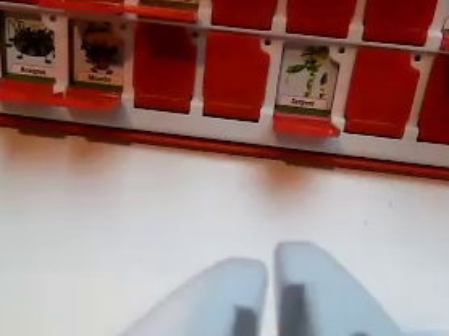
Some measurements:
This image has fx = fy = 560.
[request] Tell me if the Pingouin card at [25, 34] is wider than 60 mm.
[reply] no
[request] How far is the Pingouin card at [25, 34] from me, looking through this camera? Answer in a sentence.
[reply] In this image, the depth of the Pingouin card at [25, 34] is roughly 0.253 m.
